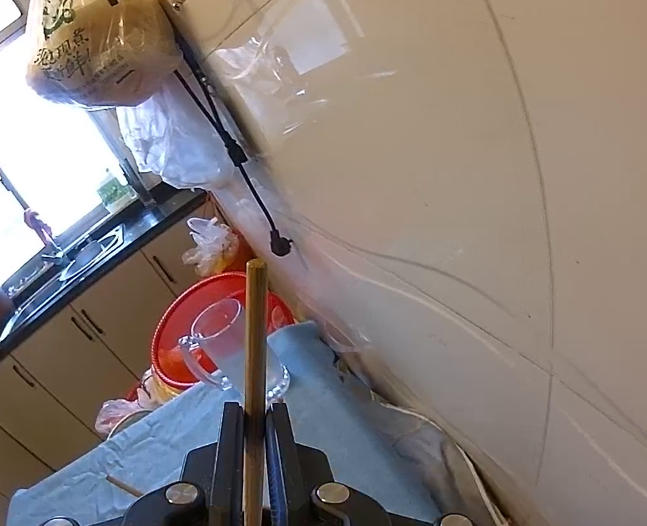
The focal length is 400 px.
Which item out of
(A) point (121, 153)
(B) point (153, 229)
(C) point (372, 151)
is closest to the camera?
(C) point (372, 151)

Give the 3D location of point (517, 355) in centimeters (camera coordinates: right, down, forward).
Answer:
(16.0, 6.8, 29.0)

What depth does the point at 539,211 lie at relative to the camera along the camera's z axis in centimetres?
19.6

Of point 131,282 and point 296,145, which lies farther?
point 131,282

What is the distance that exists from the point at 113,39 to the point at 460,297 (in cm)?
50.6

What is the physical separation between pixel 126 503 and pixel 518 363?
22.31 inches

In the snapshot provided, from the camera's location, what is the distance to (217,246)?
1.31 metres

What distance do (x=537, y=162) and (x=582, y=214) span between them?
34mm

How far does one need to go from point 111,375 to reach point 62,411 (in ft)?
1.04

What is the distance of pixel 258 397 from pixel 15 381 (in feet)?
5.88

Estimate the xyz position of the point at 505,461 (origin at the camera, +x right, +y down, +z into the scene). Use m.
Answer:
(0.236, 0.229, 0.412)

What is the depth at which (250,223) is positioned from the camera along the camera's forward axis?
1069mm

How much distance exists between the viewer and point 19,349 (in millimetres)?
1267

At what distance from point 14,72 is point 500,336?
2301 mm

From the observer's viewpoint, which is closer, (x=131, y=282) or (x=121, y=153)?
(x=131, y=282)

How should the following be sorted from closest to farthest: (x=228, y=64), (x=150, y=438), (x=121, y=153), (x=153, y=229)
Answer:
(x=228, y=64) < (x=150, y=438) < (x=153, y=229) < (x=121, y=153)

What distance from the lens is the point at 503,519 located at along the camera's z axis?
0.44 m

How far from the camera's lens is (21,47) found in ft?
4.64

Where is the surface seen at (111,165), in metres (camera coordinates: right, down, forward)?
(-1.051, -0.529, 1.788)

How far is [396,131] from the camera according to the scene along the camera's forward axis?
0.886 feet

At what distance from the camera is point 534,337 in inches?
10.16

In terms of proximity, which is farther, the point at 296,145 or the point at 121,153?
the point at 121,153

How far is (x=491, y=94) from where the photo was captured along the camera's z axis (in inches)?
6.94
